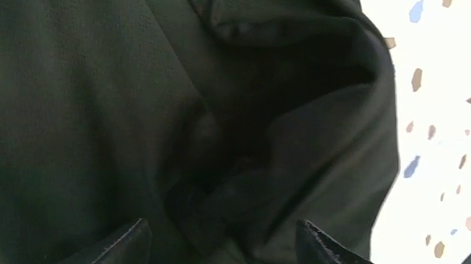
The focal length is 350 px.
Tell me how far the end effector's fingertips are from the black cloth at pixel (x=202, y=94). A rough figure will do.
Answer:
6 centimetres
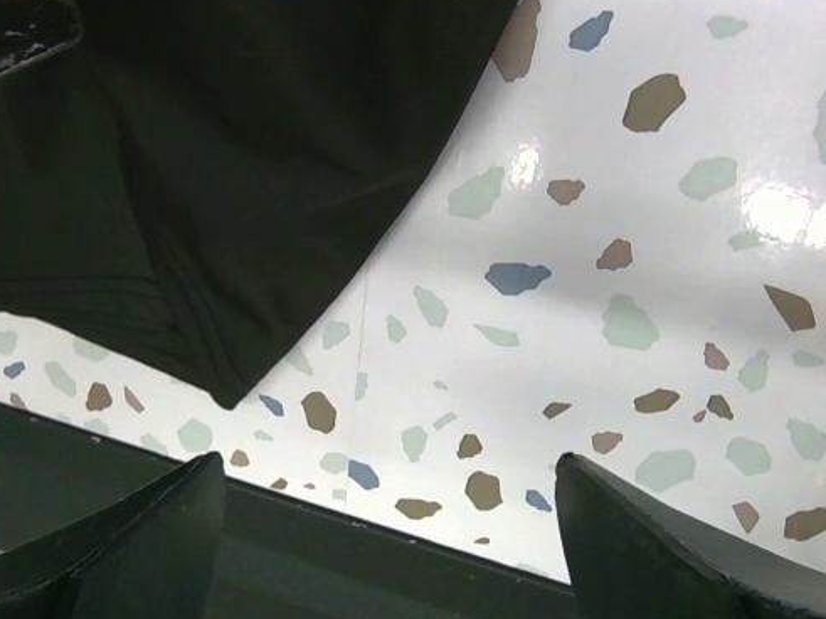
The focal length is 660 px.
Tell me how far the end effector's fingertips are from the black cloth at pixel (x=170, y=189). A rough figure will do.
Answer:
14 centimetres
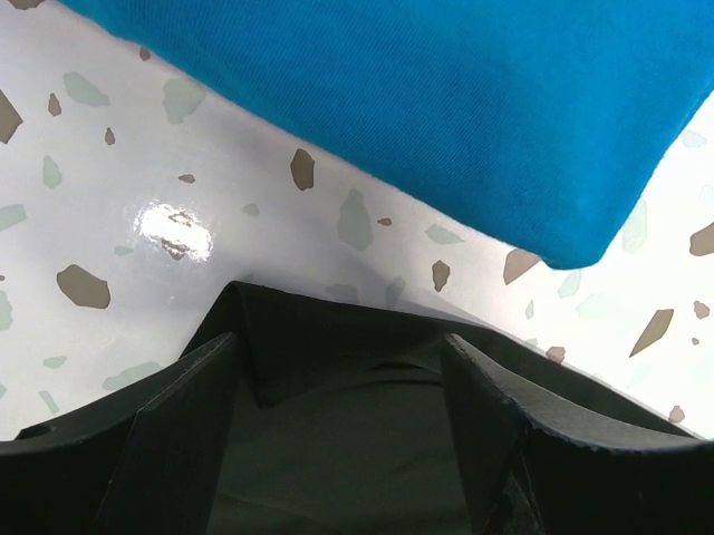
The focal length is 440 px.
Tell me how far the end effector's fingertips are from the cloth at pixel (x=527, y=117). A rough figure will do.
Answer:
9 centimetres
